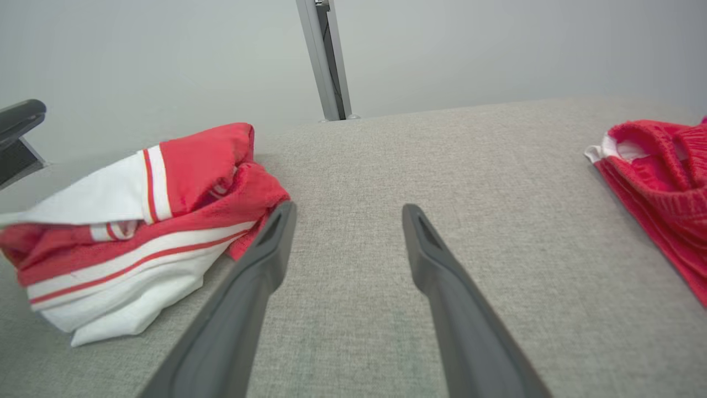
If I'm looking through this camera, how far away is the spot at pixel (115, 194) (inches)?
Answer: Its depth is about 7.0 inches.
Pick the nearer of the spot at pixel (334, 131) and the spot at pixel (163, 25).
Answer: I'd say the spot at pixel (334, 131).
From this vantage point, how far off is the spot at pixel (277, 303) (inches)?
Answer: Depth: 6.3 inches.
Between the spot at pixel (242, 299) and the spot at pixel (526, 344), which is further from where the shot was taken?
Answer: The spot at pixel (526, 344) is more distant.
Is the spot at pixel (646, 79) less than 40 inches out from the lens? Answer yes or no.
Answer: Yes.
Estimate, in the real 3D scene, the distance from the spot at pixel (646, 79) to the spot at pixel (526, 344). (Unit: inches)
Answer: Just about 29.3 inches.
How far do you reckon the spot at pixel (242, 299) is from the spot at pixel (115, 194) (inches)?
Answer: They're about 6.9 inches apart.
